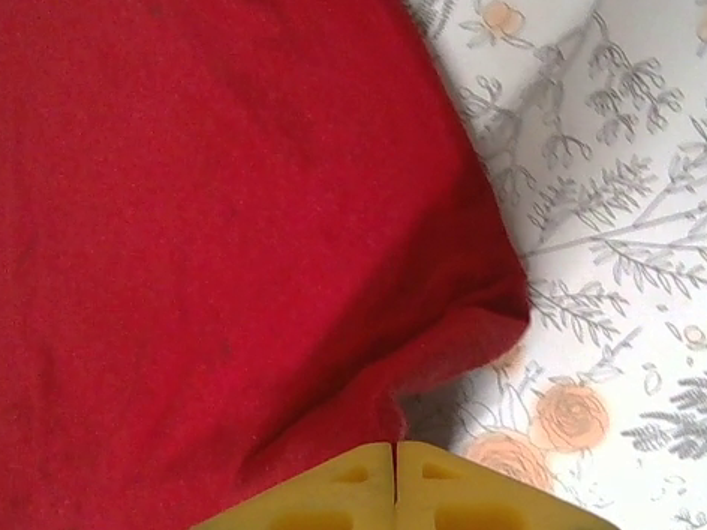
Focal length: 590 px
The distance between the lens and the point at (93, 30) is 36 cm.
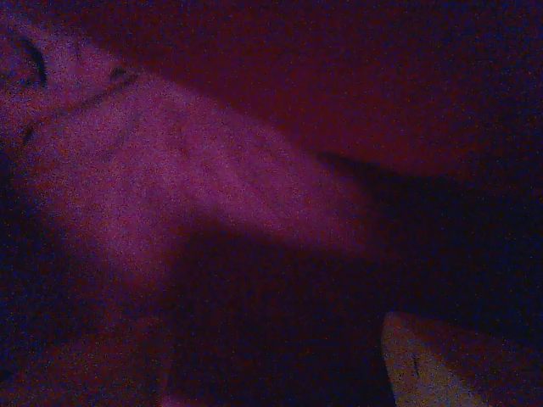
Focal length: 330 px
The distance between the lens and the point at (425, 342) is 7 cm.
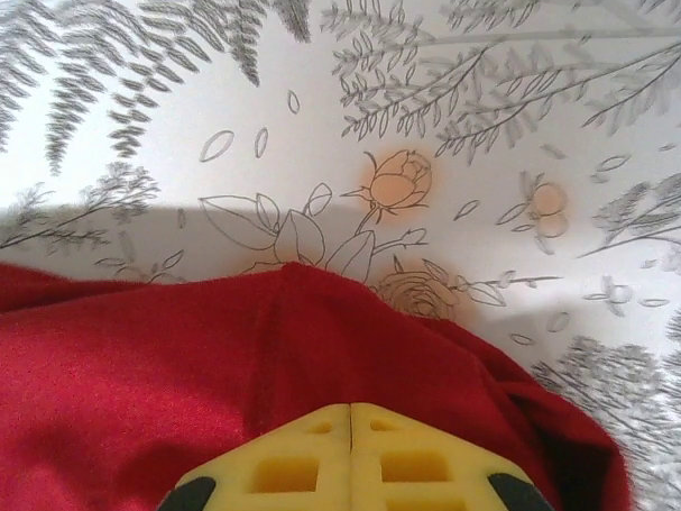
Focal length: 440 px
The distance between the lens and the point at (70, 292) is 13 cm.
